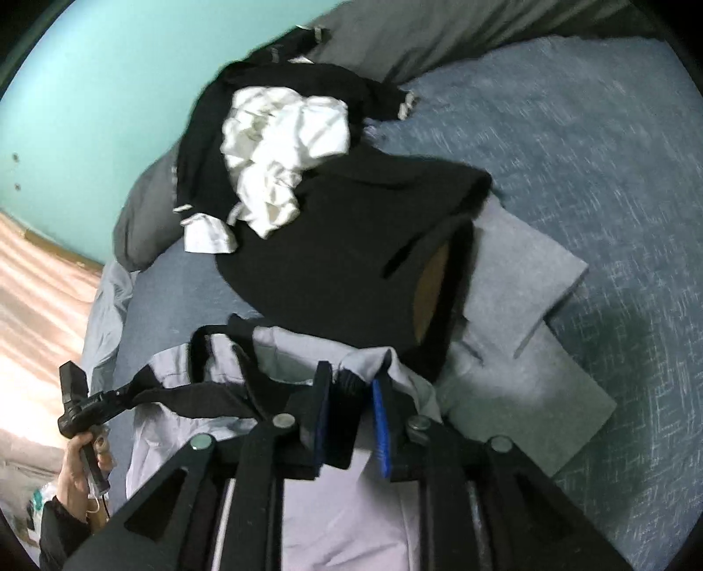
camera depth of point [319, 289]: 23.7 centimeters.
the folded grey garment at [527, 307] depth estimate: 13.4 centimeters.
the black ribbed cuff at [345, 409] depth from viewpoint: 10.4 centimeters.
depth at point [504, 507]: 4.0 centimeters.
the dark grey pillow at [145, 219] minus point [559, 204] depth: 50.1 centimeters.
sensor-to-point [318, 107] distance: 30.4 centimeters.
depth reading for point [539, 208]: 16.2 centimeters.
